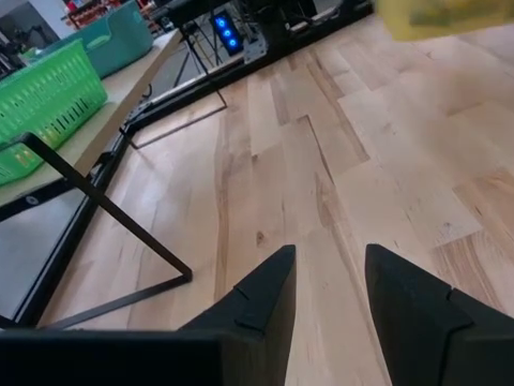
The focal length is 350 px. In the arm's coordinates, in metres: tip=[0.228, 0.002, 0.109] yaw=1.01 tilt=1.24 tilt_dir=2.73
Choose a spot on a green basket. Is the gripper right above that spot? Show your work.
Green basket: at (48, 97)
Spot straight below the gripper: below the picture
Gap right in the picture ~ -0.217 m
Gap up in the picture ~ 0.198 m
Picture right, in the arm's axes = (cos(yaw), sin(yaw)) = (cos(1.01), sin(1.01)) = (0.532, 0.847)
Picture up, in the arm's axes = (-sin(yaw), cos(yaw)) = (-0.847, 0.532)
Move = gap right * picture right + gap up * picture up = -0.217 * (0.532, 0.847) + 0.198 * (-0.847, 0.532) = (-0.283, -0.078) m
New position = tip + move = (0.228, 0.002) + (-0.283, -0.078) = (-0.055, -0.076) m
Length of the move = sqrt((-0.283)**2 + (-0.078)**2) = 0.294 m
Lined up (within 0.02 m)? 0.294 >= 0.02, so no
